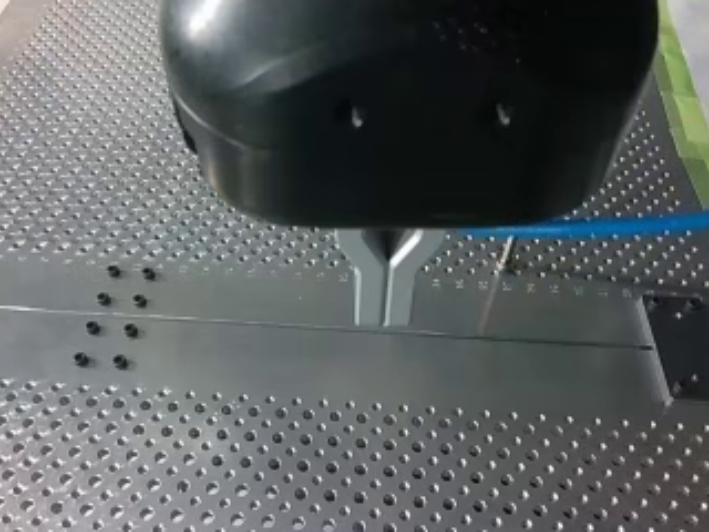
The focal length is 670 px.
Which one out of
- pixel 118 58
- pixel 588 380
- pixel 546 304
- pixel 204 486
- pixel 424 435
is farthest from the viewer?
pixel 118 58

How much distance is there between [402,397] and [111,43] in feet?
1.88

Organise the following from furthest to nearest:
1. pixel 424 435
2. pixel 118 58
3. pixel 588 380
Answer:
pixel 118 58, pixel 588 380, pixel 424 435

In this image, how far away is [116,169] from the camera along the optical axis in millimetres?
658

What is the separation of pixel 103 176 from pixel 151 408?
0.891 feet

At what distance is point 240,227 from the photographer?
614 millimetres

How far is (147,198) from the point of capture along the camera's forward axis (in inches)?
24.98

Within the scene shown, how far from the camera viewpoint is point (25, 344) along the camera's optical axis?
520mm

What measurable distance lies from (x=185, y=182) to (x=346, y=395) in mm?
281

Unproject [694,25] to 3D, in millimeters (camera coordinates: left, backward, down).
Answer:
(-430, -881, -304)

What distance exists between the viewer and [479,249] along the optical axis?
60.8 cm

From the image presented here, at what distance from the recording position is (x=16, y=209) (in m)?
0.62

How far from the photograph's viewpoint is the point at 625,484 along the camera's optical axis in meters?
0.47

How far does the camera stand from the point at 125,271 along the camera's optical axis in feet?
1.88

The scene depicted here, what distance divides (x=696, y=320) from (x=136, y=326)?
1.492 feet

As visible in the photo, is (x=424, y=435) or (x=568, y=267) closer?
(x=424, y=435)

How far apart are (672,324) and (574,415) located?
0.13 meters

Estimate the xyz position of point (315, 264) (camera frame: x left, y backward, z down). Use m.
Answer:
(0.034, -0.588, -0.001)

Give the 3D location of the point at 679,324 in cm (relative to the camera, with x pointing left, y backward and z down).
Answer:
(-26.2, -55.5, 4.8)

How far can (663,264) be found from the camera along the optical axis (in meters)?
0.60

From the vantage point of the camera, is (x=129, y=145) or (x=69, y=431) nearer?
(x=69, y=431)

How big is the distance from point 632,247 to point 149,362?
430mm

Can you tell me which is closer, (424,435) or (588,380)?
(424,435)
